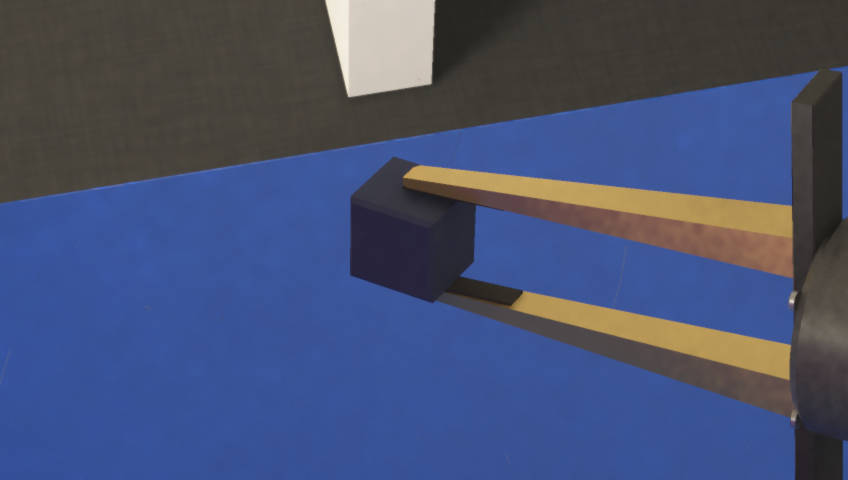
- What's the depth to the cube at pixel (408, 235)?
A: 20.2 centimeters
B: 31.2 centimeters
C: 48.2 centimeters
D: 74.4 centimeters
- D
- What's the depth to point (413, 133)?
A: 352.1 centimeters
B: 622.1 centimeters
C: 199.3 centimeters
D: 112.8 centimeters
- C
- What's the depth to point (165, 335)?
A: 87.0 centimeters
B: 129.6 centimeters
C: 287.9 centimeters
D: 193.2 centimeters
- A
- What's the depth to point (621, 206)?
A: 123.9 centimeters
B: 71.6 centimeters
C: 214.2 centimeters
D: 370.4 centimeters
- B
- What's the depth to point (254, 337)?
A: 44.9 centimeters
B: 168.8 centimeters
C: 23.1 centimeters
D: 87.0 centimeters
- D
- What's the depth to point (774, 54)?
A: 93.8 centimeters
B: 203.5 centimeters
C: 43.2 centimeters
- B
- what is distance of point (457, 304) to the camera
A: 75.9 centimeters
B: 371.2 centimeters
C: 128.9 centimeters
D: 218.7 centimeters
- A
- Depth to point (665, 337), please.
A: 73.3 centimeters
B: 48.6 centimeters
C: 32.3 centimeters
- A
